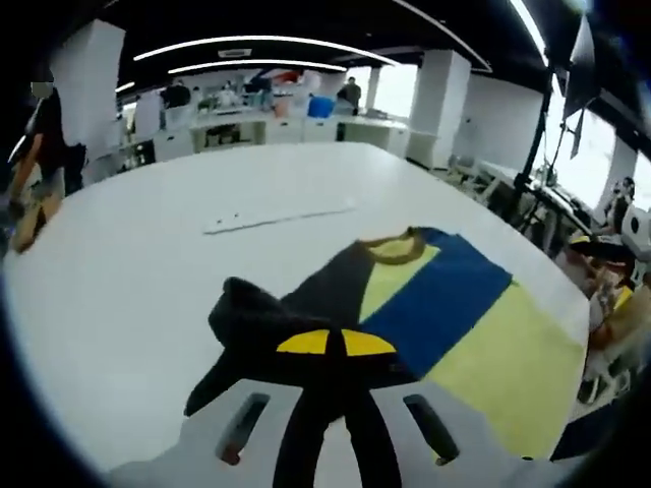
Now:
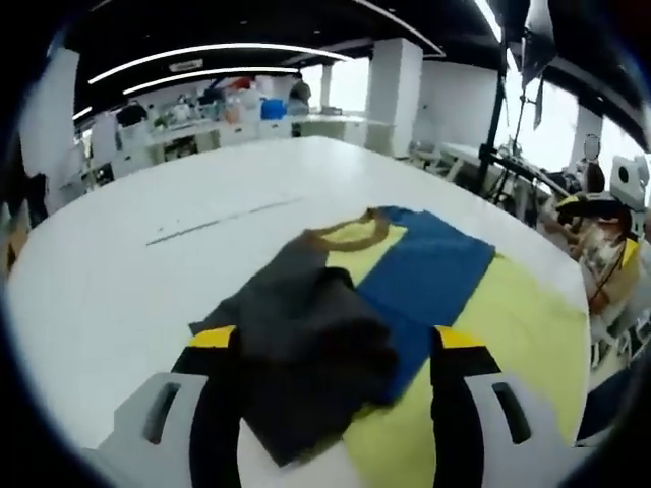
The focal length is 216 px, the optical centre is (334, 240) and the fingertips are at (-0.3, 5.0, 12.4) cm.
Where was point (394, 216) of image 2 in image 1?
[430, 236]
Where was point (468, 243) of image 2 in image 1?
[489, 269]
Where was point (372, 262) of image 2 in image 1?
[407, 277]
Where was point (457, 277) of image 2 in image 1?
[474, 298]
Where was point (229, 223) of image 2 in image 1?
[284, 224]
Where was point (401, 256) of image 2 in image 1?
[431, 274]
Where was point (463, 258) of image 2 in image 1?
[483, 282]
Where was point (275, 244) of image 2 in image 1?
[328, 251]
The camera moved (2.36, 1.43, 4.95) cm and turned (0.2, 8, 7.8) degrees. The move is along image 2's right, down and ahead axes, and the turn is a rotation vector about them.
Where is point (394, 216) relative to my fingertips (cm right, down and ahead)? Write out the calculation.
In image 1: (430, 236)
Lens distortion: too large to triangulate
Depth by eye ≈ 33.9 cm
Right of the camera ≈ 9.6 cm
Down from the camera ≈ -3.9 cm
Offset = (right, down, depth) - fingertips = (9.6, -3.9, 33.9) - (-0.3, 5.0, 12.4) = (9.9, -8.9, 21.5) cm
Is that point where the fingertips would close? no
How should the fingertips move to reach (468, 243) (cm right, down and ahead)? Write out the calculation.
In image 1: (489, 269)
Lens distortion: too large to triangulate
Depth by eye ≈ 28.7 cm
Right of the camera ≈ 20.6 cm
Down from the camera ≈ 0.5 cm
Offset = (right, down, depth) - fingertips = (20.6, 0.5, 28.7) - (-0.3, 5.0, 12.4) = (20.9, -4.5, 16.3) cm
Is that point where the fingertips would close? no
